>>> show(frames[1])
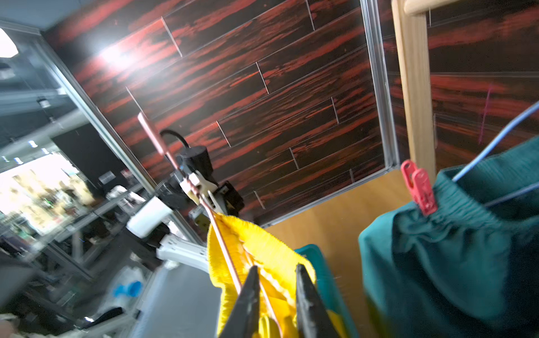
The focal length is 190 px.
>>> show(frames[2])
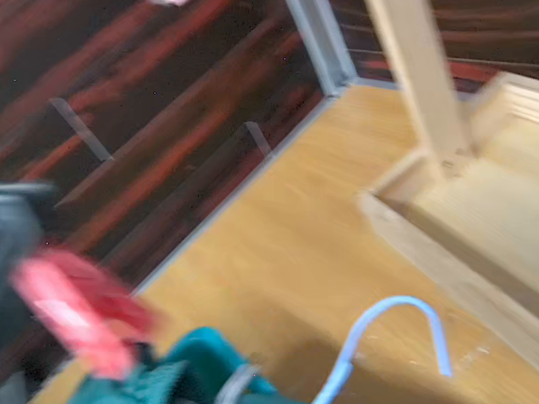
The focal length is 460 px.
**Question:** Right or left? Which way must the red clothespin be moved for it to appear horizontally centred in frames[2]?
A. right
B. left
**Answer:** A

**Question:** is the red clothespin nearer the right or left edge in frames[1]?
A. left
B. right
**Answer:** B

